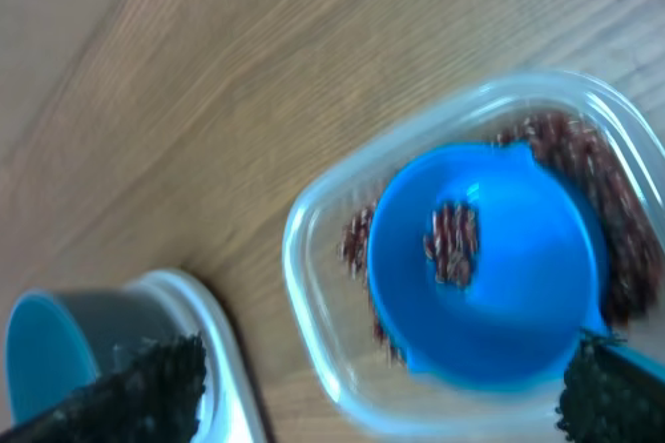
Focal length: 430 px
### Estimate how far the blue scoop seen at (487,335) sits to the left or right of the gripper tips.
right: 4.1 centimetres

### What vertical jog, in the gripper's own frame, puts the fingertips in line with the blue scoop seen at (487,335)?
down: 5.6 centimetres

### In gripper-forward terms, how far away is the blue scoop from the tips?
7.1 centimetres

